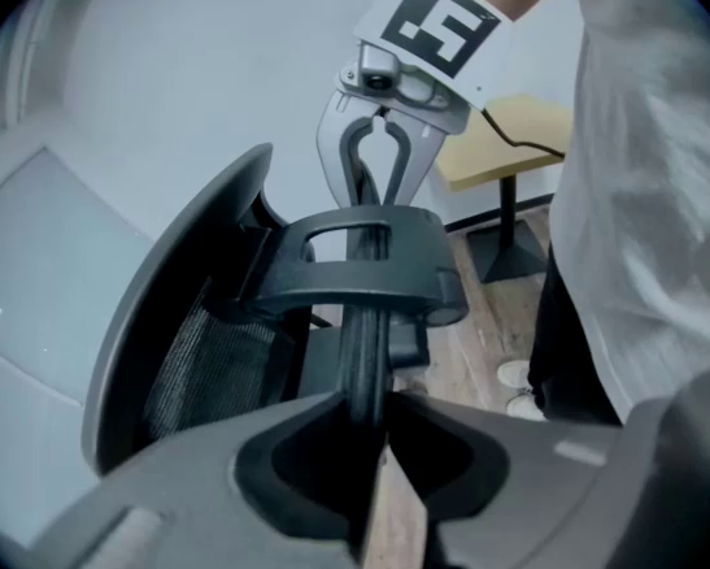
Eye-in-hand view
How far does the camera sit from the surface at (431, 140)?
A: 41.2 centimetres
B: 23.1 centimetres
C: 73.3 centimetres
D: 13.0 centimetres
D
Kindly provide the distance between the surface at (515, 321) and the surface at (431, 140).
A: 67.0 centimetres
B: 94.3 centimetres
B
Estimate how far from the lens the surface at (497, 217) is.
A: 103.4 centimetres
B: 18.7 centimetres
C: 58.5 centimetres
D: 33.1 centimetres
A
